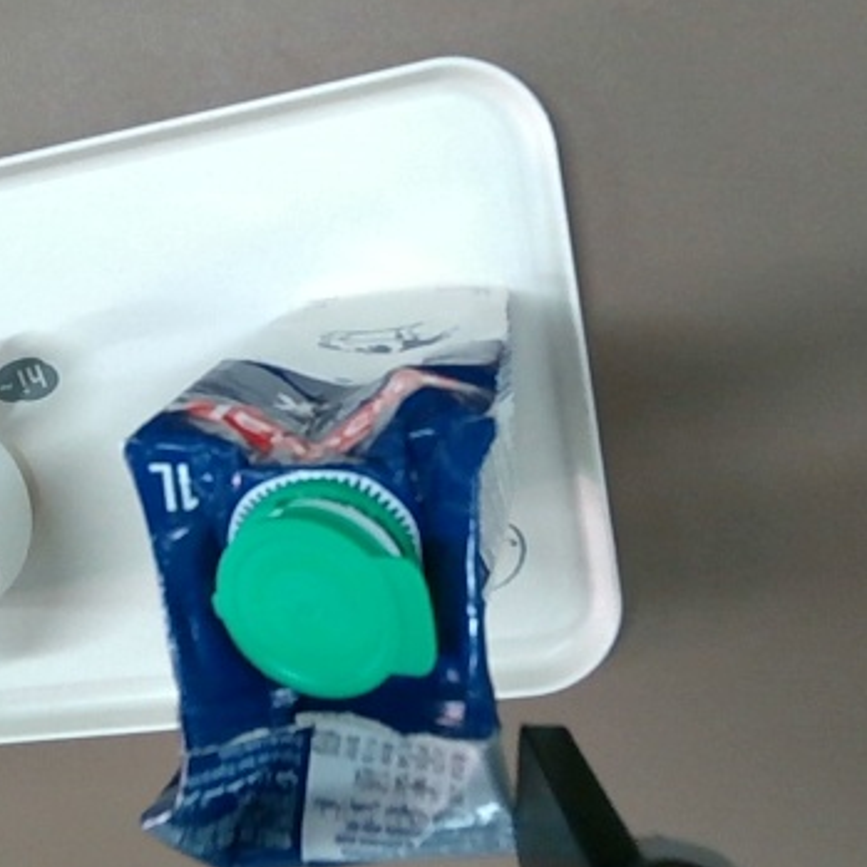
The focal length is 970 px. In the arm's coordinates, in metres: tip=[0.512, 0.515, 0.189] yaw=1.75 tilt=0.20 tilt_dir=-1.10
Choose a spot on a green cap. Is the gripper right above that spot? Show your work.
Green cap: pixel (326, 592)
Going straight down, the gripper lands at: (243, 743)
Gap right in the image ~ 0.016 m
Gap up in the image ~ 0.032 m
Image right, in the arm's axes = (cos(yaw), sin(yaw)) = (cos(1.75), sin(1.75)) = (-0.178, 0.984)
Image up, in the arm's axes = (-sin(yaw), cos(yaw)) = (-0.984, -0.178)
Move = gap right * image right + gap up * image up = 0.016 * (-0.178, 0.984) + 0.032 * (-0.984, -0.178) = (-0.034, 0.010) m
New position = tip + move = (0.512, 0.515) + (-0.034, 0.010) = (0.478, 0.525) m
Length of the move = sqrt((-0.034)**2 + 0.010**2) = 0.035 m
Lined up (within 0.02 m)? 0.035 >= 0.02, so no
